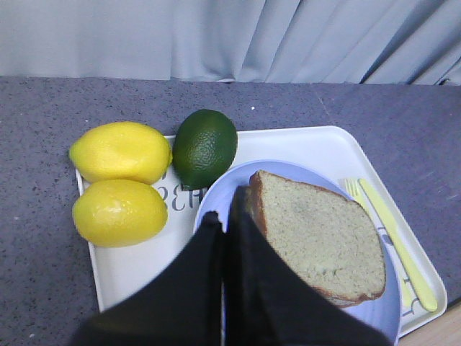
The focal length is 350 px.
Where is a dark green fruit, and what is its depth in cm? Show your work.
Location: (205, 146)
Edge pixels: (195, 190), (213, 110)
Size in the image = √((213 − 195)² + (190 − 110)²) = 82 px
True size ≈ 8.3 cm
Distance = focal length × true size ÷ size in the image = 350 × 8.3 ÷ 82 = 35.4 cm
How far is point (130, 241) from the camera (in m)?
0.287
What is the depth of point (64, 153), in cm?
34.5
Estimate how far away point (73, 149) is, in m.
0.308
